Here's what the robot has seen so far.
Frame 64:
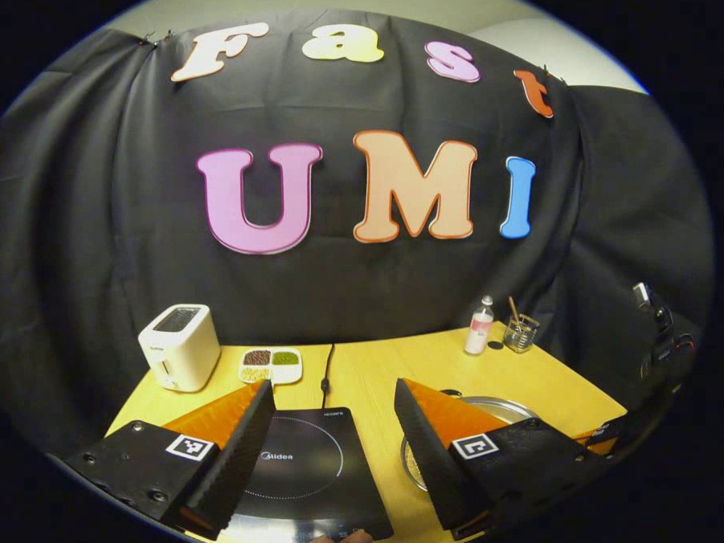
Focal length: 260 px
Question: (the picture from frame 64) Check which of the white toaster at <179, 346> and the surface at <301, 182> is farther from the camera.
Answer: The surface at <301, 182>.

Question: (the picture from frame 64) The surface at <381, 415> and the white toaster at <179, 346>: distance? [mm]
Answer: About 424 mm.

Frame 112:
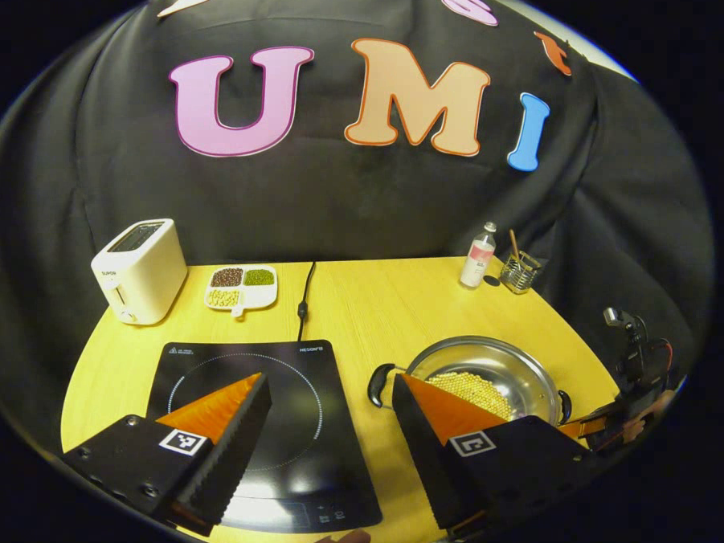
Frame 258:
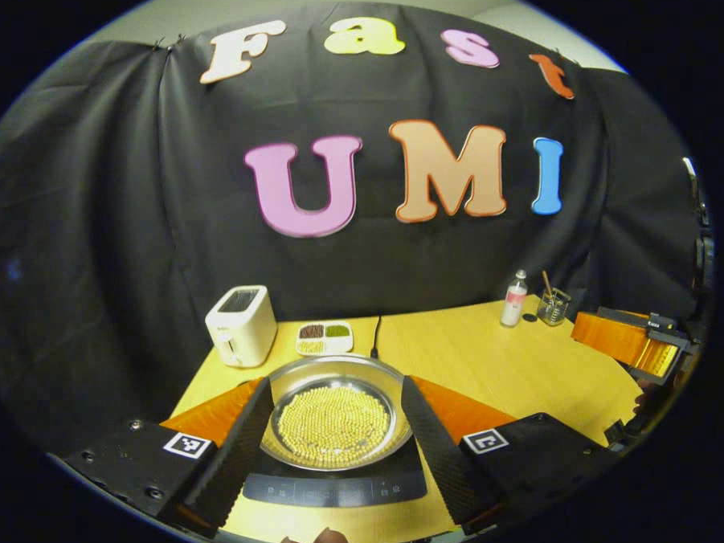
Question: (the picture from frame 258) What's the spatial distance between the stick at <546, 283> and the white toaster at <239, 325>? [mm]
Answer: About 898 mm.

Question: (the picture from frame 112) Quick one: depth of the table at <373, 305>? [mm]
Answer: About 530 mm.

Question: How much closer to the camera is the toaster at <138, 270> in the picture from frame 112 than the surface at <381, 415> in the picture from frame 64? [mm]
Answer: 142 mm.

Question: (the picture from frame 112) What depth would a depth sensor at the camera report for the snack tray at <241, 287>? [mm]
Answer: About 494 mm.

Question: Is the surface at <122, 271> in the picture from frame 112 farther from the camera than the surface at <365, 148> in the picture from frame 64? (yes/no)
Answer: No.

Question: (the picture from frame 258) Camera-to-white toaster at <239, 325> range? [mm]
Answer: About 498 mm.

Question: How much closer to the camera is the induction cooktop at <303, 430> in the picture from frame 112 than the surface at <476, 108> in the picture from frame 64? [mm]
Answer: 347 mm.

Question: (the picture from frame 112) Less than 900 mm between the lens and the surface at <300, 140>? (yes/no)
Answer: Yes.

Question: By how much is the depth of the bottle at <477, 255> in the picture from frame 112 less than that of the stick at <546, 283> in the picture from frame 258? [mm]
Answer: 110 mm.

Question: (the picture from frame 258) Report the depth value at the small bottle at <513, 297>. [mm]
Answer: About 647 mm.

